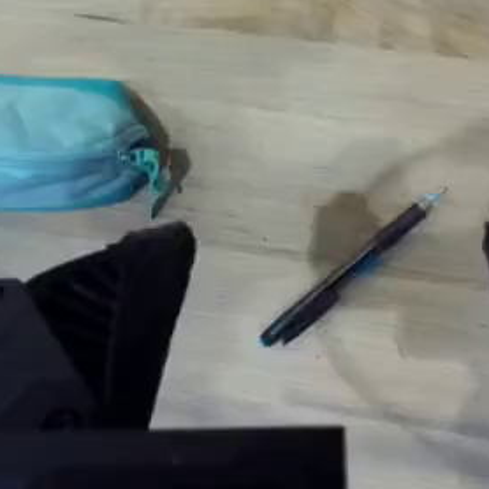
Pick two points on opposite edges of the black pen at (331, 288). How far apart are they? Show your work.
True span: about 14.4 cm
Opposite edges: (265, 345), (444, 193)
Span in pixels = sqrt((444 - 265)^2 + (345 - 193)^2) = 235 px
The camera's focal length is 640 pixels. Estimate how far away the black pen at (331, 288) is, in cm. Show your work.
Distance = focal length * true span / span in pixels = 640 * 14.4 / 235 = 39.2 cm
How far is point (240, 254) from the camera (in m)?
0.406
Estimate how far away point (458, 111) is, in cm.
38.8
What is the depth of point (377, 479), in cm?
39.6
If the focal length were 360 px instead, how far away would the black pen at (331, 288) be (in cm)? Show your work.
Distance = focal length * true span / span in pixels = 360 * 14.4 / 235 = 22.1 cm
